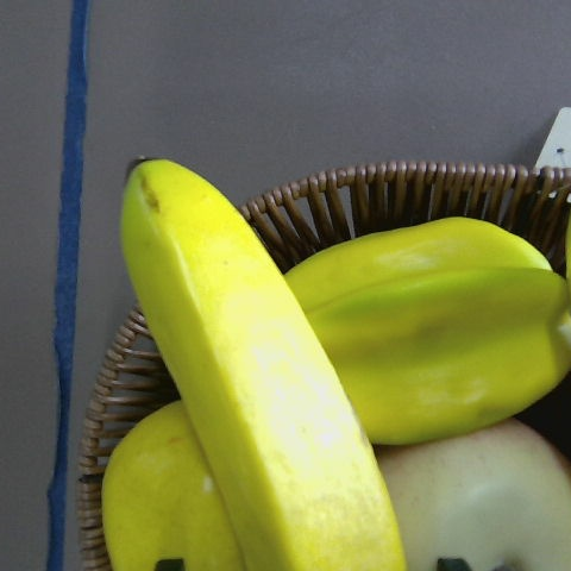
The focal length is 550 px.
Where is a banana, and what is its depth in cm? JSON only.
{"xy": [287, 449], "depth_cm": 12.7}
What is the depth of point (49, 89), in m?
0.247
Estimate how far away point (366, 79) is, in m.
0.232
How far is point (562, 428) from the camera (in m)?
0.168
